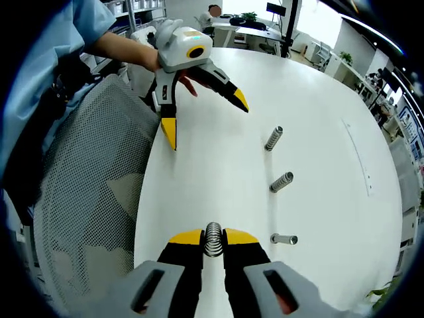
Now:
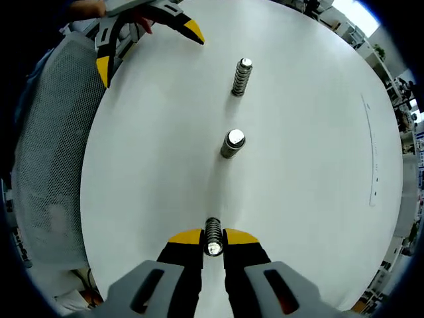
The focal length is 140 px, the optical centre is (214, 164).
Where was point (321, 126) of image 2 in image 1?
[320, 157]
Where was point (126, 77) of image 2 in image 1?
hidden
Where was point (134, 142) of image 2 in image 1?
[204, 191]
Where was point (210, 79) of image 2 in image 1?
[248, 140]
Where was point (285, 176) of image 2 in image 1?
[308, 195]
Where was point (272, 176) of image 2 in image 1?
[301, 197]
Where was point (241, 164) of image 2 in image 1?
[283, 194]
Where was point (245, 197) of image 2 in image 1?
[290, 214]
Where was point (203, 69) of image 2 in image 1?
[240, 132]
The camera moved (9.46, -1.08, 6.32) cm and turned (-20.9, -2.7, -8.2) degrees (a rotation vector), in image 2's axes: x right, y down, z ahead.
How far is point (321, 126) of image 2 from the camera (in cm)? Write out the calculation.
In image 1: (320, 157)
Lens distortion: too large to triangulate
Estimated depth ≈ 16.1 cm
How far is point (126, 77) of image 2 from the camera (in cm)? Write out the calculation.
In image 1: hidden, so can't triangulate
Estimated depth ≈ 16.5 cm
